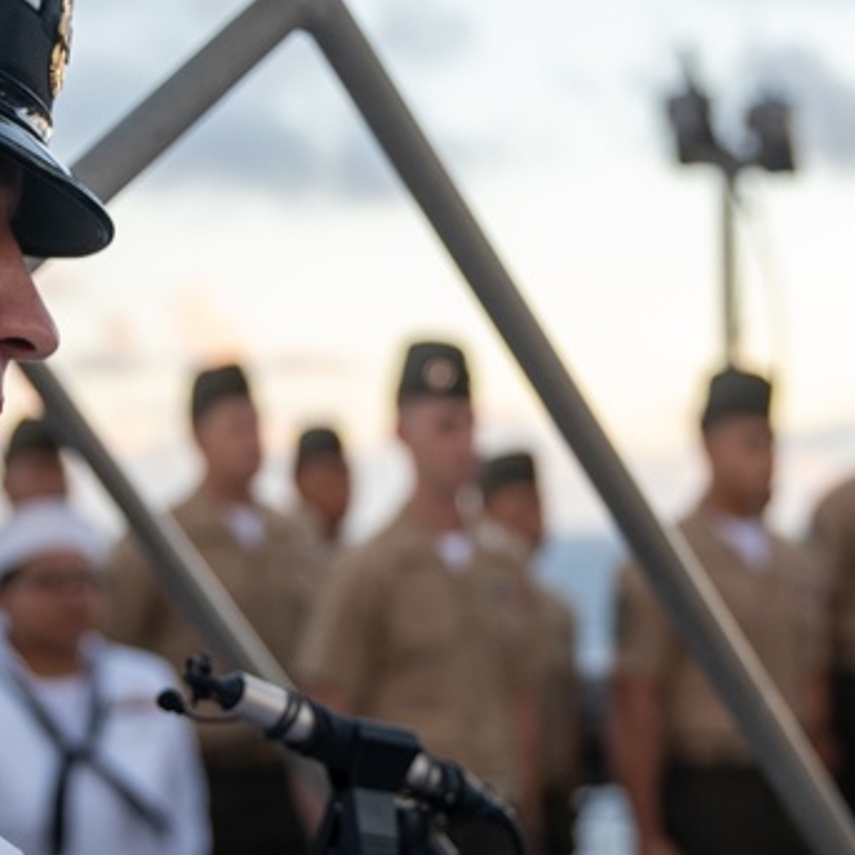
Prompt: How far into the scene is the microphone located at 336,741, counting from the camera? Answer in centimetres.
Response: It's 159.3 centimetres away.

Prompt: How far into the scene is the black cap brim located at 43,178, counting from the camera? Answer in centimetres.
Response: It's 127.1 centimetres away.

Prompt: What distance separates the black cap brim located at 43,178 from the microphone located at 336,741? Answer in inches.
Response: Roughly 16.3 inches in a straight line.

